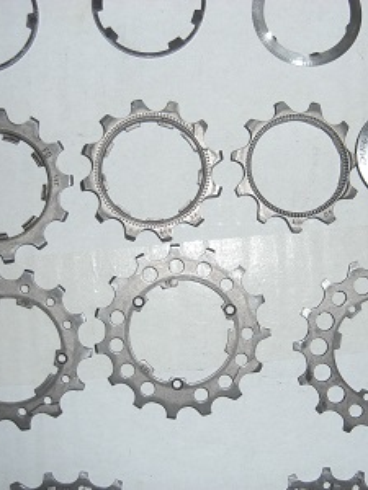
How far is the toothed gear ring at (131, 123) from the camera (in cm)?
25.4
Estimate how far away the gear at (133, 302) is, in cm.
25.7
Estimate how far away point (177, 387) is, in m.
0.26
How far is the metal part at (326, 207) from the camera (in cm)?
25.5
